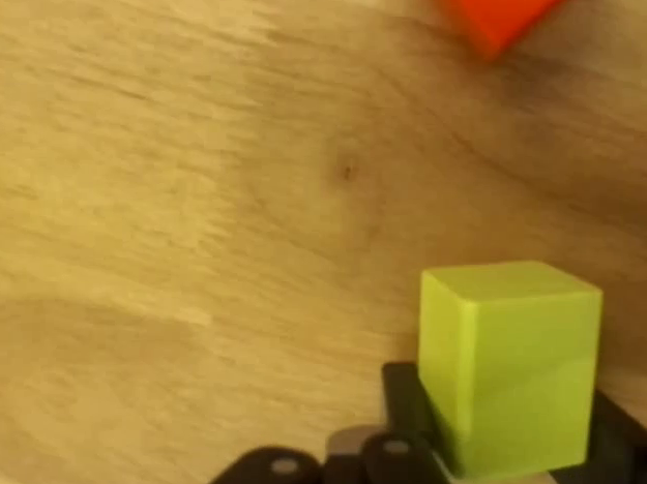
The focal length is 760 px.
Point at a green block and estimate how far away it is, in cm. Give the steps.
Position in the image: (509, 313)
Edge pixels: (419, 370), (594, 370)
Apparent size = 594 - 419 = 175 px
Actual size ~ 3.4 cm
Distance from the camera = focal length * actual size / apparent size = 760 * 3.4 / 175 = 14.8 cm
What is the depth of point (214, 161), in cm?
16.6
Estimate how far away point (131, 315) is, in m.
0.178
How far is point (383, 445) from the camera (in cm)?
12.7
